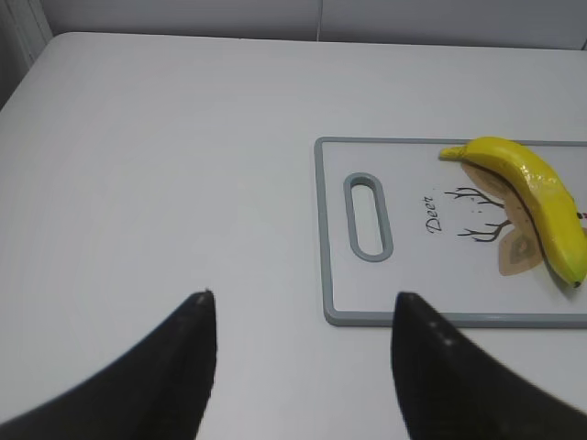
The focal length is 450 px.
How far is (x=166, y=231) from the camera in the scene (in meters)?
0.432

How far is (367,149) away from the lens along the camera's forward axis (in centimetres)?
51.1

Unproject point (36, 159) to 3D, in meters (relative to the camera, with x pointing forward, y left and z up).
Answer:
(0.494, 0.283, 0.051)

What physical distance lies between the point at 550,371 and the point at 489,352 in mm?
46

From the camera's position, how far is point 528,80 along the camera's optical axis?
0.612m

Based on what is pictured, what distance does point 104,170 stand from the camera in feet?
1.587

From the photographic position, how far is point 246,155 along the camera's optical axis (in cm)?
50.5

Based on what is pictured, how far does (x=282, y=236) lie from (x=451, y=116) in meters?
0.278

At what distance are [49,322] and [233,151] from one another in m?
0.246

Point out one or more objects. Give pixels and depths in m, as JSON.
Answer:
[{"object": "board", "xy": [413, 275], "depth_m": 0.401}]

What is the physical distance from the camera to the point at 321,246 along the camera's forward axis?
1.383ft

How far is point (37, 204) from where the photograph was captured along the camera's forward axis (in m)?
0.451

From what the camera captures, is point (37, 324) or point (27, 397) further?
point (37, 324)

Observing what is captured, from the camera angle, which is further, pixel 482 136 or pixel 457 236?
pixel 482 136

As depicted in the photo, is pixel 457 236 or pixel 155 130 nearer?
pixel 457 236

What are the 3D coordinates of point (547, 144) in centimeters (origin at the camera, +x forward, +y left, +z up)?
(52.1, -28.8, 7.1)

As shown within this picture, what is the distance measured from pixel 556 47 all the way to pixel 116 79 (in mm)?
656

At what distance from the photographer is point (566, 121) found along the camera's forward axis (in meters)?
0.554
